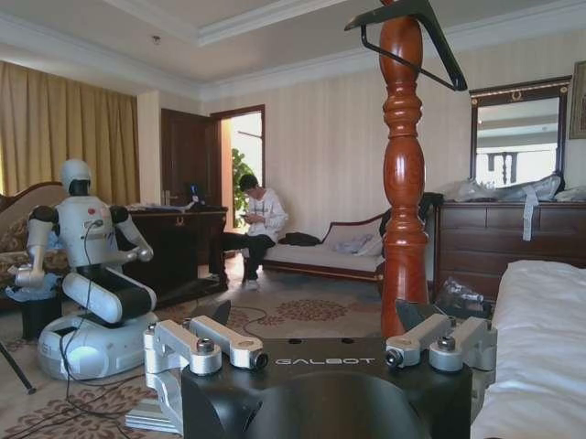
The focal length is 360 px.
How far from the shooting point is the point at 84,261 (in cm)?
196.5

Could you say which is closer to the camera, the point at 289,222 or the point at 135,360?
the point at 135,360

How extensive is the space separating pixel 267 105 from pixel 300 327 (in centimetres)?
302.1

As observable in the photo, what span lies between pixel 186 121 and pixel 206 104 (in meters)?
0.540

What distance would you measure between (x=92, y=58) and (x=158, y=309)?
2873 millimetres

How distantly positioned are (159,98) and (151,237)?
2.429 metres

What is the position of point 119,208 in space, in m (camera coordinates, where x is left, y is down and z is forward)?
(1.086, -0.095, 2.222)

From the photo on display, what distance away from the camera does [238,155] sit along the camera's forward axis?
201.75 inches

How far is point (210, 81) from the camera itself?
487.4cm

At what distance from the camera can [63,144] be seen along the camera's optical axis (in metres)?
4.262

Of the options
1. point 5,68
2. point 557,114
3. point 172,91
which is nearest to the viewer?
point 557,114

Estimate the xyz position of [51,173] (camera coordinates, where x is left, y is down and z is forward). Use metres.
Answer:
(2.828, -0.594, 4.155)

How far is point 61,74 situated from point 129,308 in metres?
3.686

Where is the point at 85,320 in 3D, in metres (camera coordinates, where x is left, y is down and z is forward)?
(1.105, 0.508, 1.888)

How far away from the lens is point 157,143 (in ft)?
14.628

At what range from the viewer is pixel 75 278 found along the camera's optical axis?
192.6cm

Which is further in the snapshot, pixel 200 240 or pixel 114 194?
pixel 114 194

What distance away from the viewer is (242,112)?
15.615 feet

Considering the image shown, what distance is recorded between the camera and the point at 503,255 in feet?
9.317

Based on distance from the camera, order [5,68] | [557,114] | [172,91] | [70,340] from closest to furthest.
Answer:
1. [70,340]
2. [557,114]
3. [5,68]
4. [172,91]

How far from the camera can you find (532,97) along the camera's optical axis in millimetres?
3050

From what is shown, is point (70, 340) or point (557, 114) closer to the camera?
point (70, 340)

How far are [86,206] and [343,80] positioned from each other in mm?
3020
